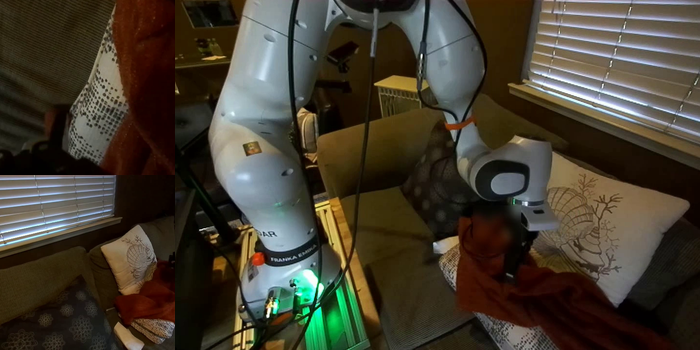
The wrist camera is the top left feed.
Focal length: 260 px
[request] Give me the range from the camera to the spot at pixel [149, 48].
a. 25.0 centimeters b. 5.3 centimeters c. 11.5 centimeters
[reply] a
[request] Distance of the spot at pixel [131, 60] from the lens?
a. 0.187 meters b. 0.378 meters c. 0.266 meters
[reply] c
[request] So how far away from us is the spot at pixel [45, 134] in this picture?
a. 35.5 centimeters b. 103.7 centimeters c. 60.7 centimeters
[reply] c
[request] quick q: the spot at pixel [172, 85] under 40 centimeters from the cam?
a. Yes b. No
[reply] a
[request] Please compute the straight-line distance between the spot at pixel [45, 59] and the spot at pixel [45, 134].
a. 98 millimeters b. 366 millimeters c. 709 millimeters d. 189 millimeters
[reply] d
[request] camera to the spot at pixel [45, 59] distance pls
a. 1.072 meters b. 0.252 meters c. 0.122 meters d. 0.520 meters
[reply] d
